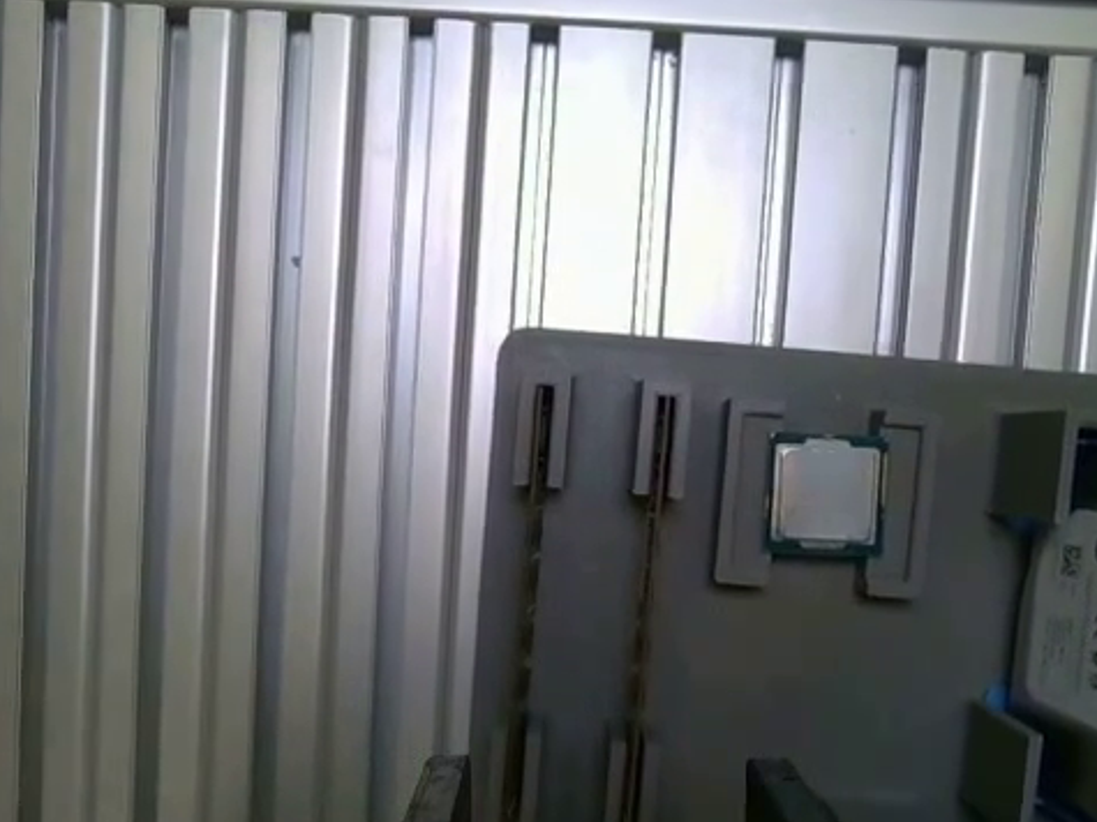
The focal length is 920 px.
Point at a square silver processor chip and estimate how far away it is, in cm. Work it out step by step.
Position in the image: (827, 476)
Edges: (824, 552), (828, 436)
Size in the image = sqrt((828 - 824)**2 + (552 - 436)**2) = 116 px
True size ~ 3.5 cm
Distance = focal length * true size / size in the image = 920 * 3.5 / 116 = 27.8 cm
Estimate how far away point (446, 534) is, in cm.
29.9
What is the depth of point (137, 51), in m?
0.29
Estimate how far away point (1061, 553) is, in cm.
26.4
